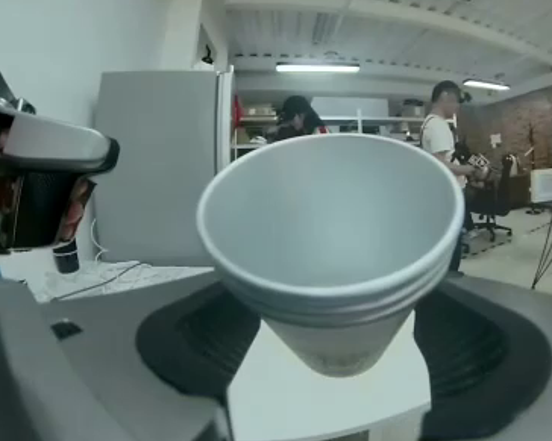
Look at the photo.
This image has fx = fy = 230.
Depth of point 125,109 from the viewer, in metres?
0.768 m.
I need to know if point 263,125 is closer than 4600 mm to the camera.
Yes.
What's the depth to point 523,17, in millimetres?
917 mm.
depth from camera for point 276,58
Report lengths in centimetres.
304.4 cm.
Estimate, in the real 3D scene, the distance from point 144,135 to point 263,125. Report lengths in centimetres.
278.8 cm.
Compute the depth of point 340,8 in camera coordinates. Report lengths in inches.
60.8 in.
